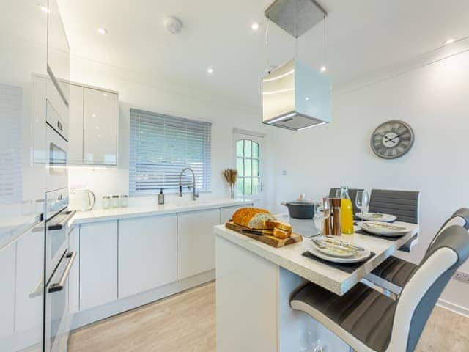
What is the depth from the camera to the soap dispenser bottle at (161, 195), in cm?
248.8
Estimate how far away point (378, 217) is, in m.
1.61
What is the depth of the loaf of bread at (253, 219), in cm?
117.4
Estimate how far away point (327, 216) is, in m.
1.16
